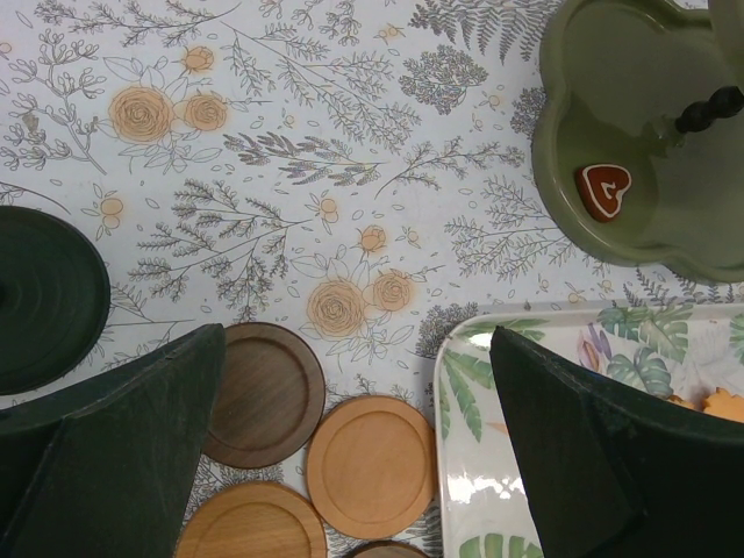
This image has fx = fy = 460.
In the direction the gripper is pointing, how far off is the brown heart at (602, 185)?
207mm
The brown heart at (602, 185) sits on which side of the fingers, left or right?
right
